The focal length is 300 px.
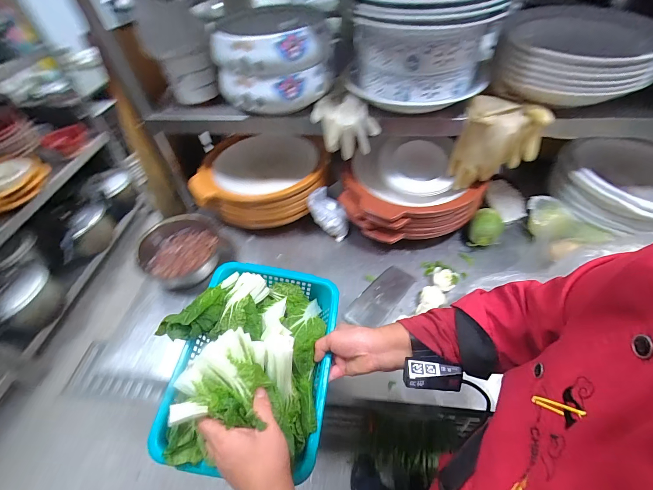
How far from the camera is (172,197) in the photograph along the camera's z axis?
2.992 feet

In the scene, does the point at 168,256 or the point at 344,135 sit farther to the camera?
the point at 168,256

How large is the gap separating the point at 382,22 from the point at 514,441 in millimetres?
612

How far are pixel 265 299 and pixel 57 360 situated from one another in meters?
1.571

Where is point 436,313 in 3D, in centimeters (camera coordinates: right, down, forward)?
(15.6, 9.8, 42.5)

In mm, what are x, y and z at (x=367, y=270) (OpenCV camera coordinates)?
(110, 68, 801)

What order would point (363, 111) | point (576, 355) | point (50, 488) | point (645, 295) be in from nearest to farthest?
1. point (645, 295)
2. point (576, 355)
3. point (363, 111)
4. point (50, 488)

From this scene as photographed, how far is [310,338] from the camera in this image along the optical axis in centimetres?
46.2

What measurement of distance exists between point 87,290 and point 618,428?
6.907ft

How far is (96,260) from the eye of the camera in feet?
5.609

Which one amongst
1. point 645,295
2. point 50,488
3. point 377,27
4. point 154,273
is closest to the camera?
point 645,295

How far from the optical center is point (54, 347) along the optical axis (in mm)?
1455

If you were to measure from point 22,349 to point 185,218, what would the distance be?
123.3 centimetres

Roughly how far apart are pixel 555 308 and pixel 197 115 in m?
0.790

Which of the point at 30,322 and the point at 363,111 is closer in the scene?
the point at 363,111

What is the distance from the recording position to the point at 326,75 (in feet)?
2.183

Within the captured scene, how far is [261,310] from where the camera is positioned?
512 mm

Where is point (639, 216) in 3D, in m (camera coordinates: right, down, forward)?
(0.745, -0.067, 0.711)

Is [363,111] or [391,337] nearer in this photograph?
[391,337]

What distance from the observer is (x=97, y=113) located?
5.411ft

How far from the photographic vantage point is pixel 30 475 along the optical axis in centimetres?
127.1

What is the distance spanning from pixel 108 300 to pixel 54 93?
45.69 inches

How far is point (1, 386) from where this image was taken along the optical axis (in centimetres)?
126.7
